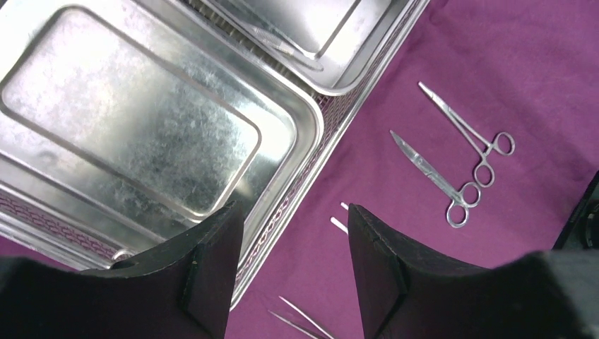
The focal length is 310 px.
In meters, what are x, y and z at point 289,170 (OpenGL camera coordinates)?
(-0.007, 0.001, -0.253)

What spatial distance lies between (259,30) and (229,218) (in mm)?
193

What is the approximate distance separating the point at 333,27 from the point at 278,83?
3.68 inches

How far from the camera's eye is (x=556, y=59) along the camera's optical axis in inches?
14.02

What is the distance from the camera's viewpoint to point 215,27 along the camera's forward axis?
20.5 centimetres

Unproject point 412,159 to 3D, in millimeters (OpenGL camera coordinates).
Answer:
(116, 13, -310)

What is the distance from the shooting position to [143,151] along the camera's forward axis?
0.238 meters

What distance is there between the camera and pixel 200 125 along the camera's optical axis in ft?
0.817

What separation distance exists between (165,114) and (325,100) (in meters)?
0.126

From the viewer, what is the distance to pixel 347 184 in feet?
0.957

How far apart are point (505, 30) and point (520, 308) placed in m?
0.396

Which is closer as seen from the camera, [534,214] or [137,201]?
[137,201]

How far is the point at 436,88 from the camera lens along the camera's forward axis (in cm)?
31.4

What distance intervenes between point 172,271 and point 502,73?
0.394 m

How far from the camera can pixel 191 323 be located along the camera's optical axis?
78 mm

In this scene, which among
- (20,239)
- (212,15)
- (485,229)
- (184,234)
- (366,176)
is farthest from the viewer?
(485,229)

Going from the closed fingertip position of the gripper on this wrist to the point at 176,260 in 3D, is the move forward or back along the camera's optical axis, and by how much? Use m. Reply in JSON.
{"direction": "back", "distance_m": 0.074}

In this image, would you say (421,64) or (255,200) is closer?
(255,200)

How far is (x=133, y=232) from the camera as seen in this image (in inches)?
9.46

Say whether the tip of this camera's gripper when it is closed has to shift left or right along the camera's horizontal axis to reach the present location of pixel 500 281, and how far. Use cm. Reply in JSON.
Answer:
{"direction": "right", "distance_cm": 3.0}

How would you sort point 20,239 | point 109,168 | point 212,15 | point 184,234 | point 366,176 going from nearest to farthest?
point 184,234, point 20,239, point 212,15, point 109,168, point 366,176

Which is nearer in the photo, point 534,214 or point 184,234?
point 184,234

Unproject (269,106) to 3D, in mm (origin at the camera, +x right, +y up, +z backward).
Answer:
(-25, 57, -265)

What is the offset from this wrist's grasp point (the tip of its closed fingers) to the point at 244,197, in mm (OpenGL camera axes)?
(-45, -4, -114)

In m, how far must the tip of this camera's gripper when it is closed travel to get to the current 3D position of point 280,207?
0.067

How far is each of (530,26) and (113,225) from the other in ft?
1.537

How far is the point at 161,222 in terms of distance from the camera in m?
0.246
